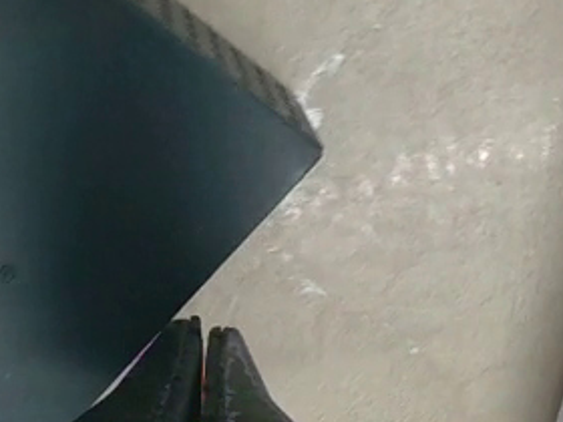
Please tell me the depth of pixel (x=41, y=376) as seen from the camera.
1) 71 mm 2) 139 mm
2
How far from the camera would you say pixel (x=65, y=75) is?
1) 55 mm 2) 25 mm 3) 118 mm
3
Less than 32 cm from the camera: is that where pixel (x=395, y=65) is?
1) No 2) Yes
2
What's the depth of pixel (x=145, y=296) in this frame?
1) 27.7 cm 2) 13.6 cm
2
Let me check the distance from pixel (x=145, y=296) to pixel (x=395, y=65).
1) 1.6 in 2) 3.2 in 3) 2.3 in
3
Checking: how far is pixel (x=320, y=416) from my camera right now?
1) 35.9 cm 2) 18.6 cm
2
